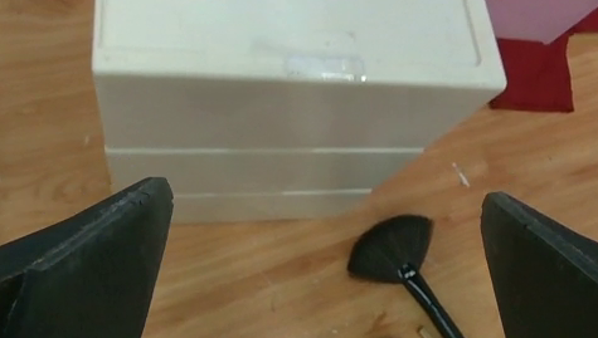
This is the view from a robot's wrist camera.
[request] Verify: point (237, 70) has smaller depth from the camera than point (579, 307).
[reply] No.
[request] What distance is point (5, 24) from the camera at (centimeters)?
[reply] About 43.3 centimetres.
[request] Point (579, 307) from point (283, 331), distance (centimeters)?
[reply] About 34.0 centimetres.
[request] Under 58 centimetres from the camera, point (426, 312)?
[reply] Yes.
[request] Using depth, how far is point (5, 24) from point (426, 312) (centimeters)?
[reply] About 40.6 centimetres.
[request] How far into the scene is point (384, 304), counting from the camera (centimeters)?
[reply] About 43.8 centimetres.
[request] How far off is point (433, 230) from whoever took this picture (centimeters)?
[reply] About 47.0 centimetres.
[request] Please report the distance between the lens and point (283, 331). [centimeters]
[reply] About 41.2 centimetres.
